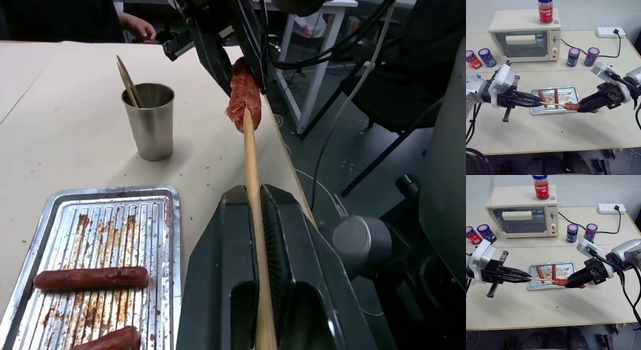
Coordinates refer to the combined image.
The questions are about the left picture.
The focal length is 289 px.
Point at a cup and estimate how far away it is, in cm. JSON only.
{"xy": [150, 121], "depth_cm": 32.5}
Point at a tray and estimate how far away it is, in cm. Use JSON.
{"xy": [124, 233], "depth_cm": 28.6}
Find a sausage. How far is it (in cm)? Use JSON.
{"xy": [243, 94], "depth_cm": 18.1}
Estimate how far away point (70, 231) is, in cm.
28.3
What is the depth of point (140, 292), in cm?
24.5
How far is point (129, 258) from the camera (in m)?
0.267
